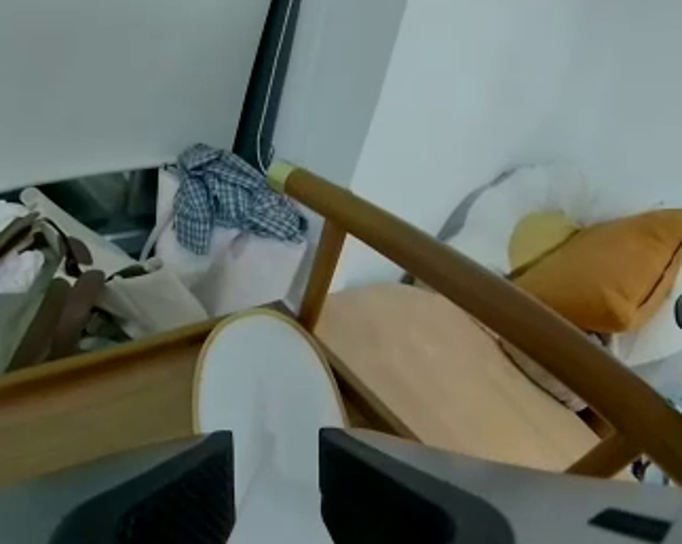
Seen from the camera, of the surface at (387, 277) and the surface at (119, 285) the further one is the surface at (387, 277).
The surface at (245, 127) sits 63.8 centimetres from the camera.
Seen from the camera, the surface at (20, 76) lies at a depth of 26.6 centimetres.
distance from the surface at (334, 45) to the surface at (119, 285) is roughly 50.0 centimetres
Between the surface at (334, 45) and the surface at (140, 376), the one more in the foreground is the surface at (140, 376).
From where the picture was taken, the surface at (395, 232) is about 20.3 centimetres away.
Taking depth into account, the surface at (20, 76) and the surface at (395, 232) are 54.6 centimetres apart.
